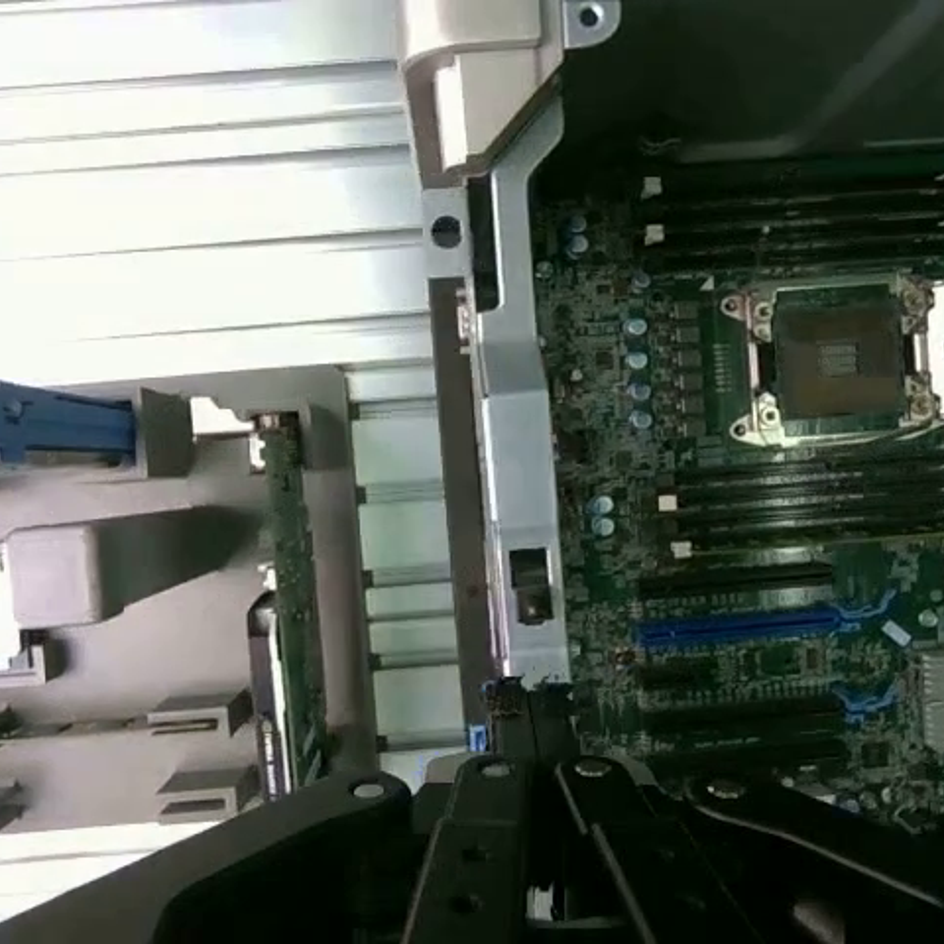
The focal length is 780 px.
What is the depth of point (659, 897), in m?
0.075
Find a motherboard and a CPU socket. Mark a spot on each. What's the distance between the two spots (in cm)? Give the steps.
Motherboard: at (832, 412), depth ≈ 34.9 cm
CPU socket: at (836, 349), depth ≈ 34.8 cm
Difference across the image ≈ 2.8 cm
Depth difference = 34.9 − 34.8 = 0.1 cm
Total distance = √(difference across the image² + depth difference²) = √(2.8² + 0.1²) = 2.8 cm
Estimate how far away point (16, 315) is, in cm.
36.5
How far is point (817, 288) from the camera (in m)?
0.348
